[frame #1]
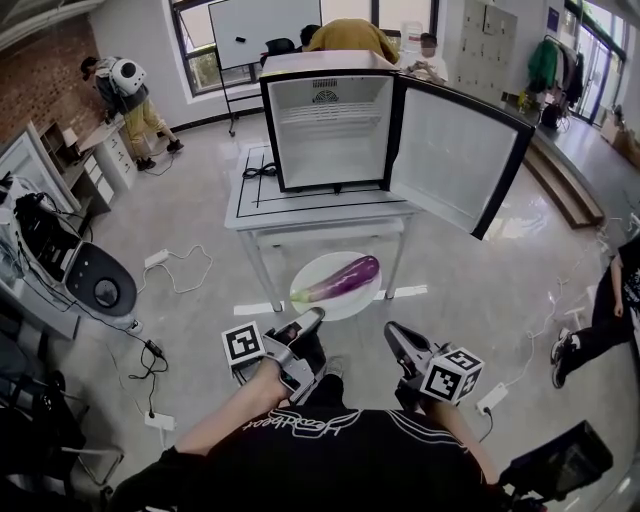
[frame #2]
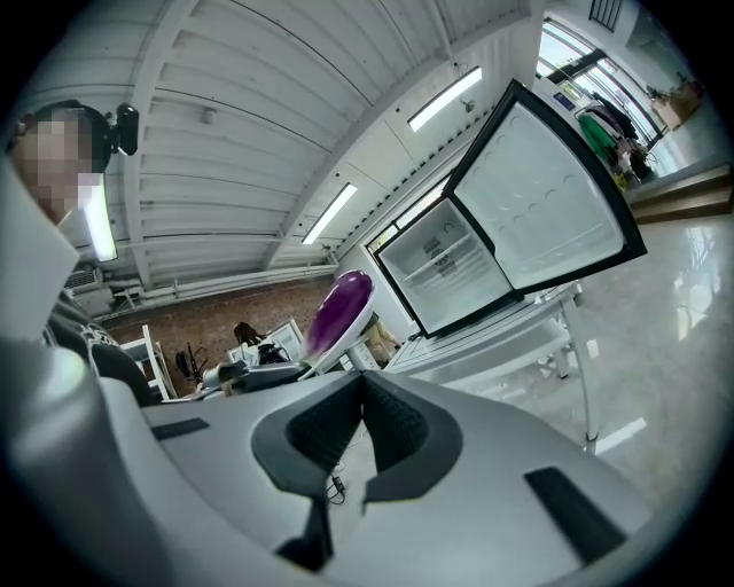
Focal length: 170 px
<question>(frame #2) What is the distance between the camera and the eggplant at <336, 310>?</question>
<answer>19 cm</answer>
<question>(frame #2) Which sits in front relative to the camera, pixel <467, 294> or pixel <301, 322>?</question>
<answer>Pixel <467, 294></answer>
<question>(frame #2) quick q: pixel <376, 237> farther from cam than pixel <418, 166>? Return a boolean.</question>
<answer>True</answer>
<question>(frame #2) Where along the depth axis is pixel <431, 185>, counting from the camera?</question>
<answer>314 cm</answer>
